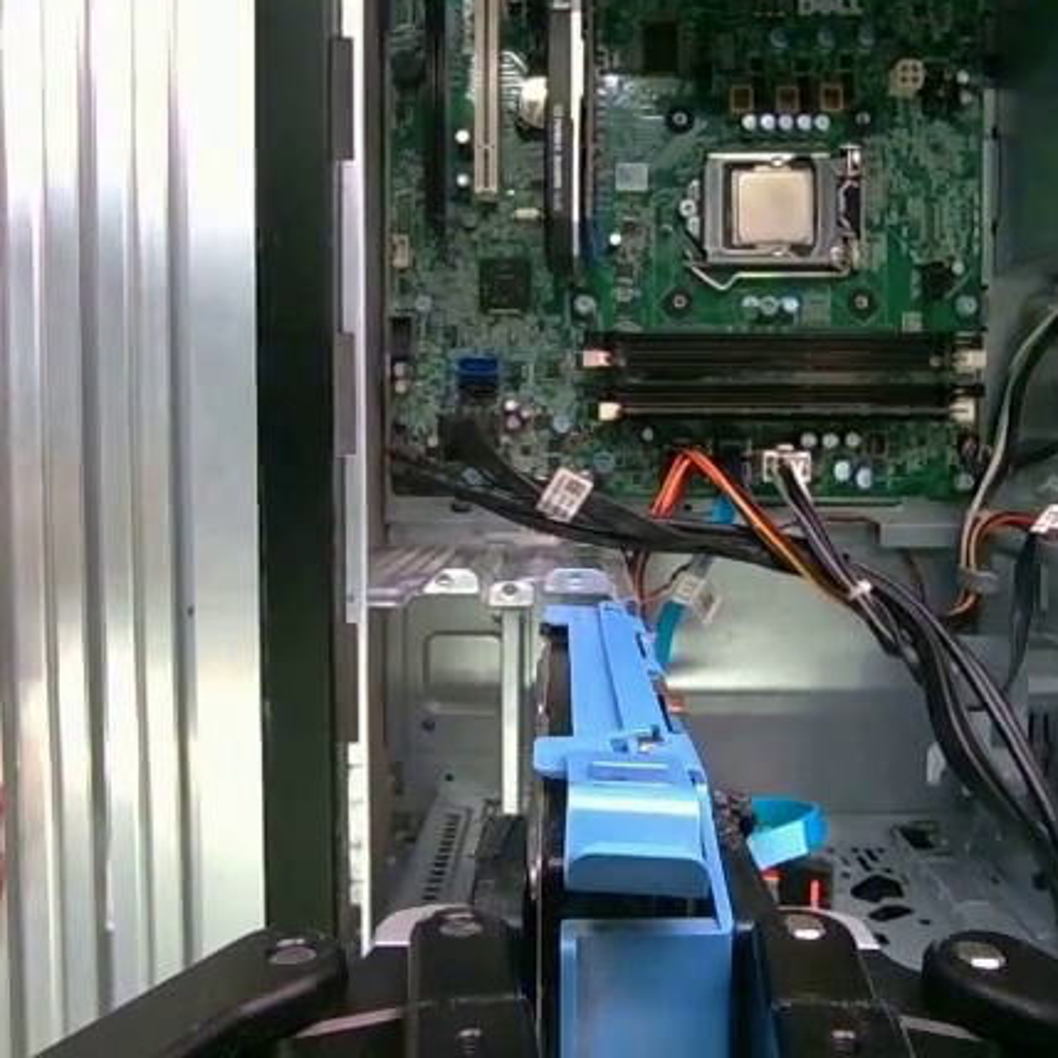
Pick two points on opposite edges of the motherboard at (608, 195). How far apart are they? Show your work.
Actual size ≈ 24.3 cm
Endpoints: (390, 193), (983, 199)
Size in pixels = √((983 − 390)² + (199 − 193)²) = 593 px
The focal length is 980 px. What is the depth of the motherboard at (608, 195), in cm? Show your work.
Depth = focal length × actual size / size in pixels = 980 × 24.3 / 593 = 40.2 cm
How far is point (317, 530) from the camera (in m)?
0.250
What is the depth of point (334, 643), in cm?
25.6
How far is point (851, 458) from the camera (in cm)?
40.2
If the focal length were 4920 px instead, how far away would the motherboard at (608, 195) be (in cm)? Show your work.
Depth = focal length × actual size / size in pixels = 4920 × 24.3 / 593 = 201.6 cm
